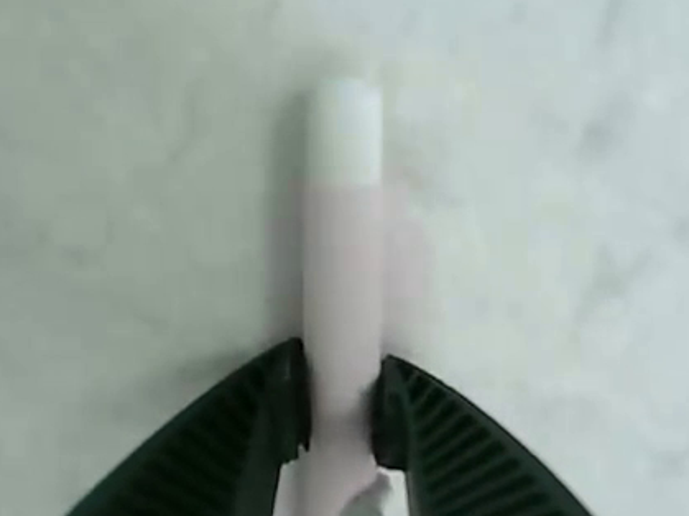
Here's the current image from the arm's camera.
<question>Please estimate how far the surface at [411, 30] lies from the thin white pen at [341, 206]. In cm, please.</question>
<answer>roughly 3.0 cm</answer>
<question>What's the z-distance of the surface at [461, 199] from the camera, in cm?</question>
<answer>The depth is 12.3 cm.</answer>
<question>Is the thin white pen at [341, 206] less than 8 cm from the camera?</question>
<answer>No</answer>
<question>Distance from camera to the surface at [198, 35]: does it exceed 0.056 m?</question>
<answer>Yes</answer>
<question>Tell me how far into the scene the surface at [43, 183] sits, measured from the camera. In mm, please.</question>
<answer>Somewhere near 123 mm.</answer>
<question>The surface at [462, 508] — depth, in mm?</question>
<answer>That's 94 mm.</answer>
